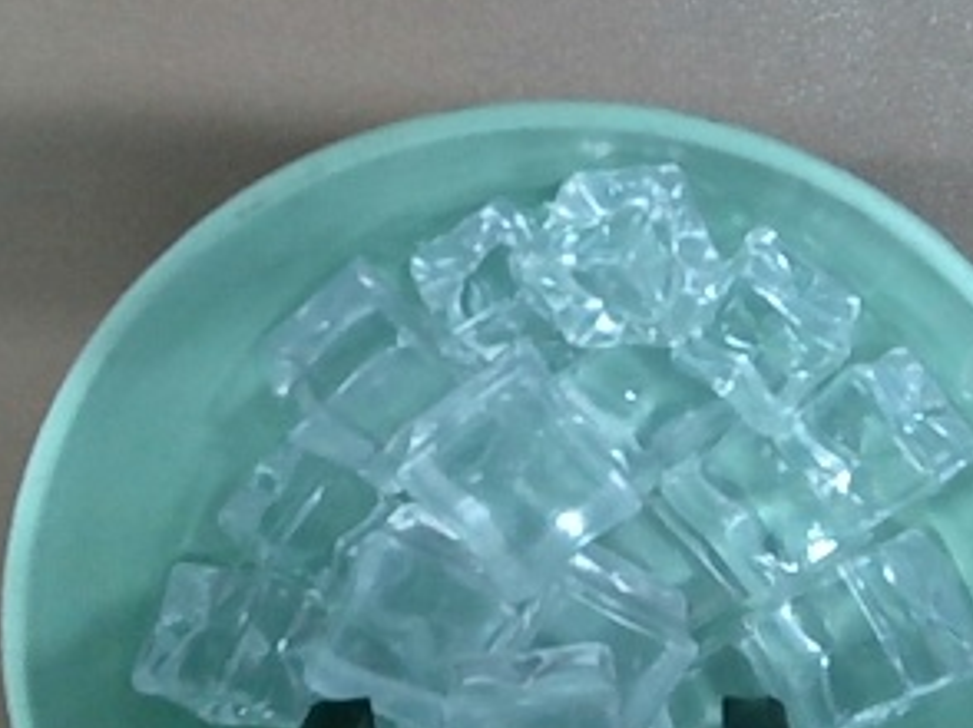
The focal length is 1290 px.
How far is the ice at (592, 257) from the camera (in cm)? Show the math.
Real size ≈ 2.6 cm
Edge pixels: (514, 261), (716, 251)
Size in the image = sqrt((716 - 514)^2 + (261 - 251)^2) = 202 px
Distance from the camera = focal length * real size / size in the image = 1290 * 2.6 / 202 = 16.6 cm
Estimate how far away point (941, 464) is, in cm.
16.7
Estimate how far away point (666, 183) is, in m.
0.159
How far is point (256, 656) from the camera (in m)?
0.173
